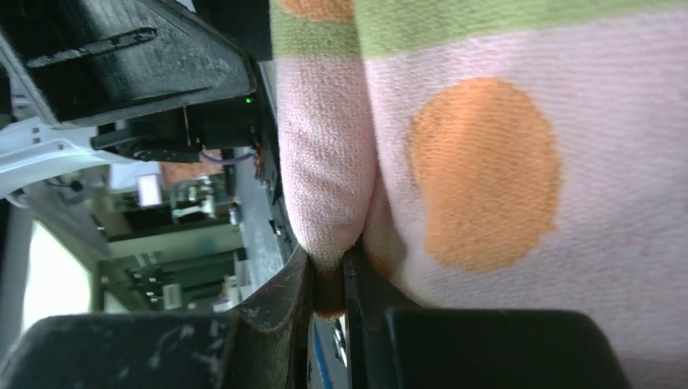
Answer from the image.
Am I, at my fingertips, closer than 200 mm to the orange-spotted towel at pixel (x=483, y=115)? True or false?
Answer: True.
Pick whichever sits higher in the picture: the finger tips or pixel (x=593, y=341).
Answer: The finger tips.
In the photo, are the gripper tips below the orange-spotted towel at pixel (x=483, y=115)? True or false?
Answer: True.
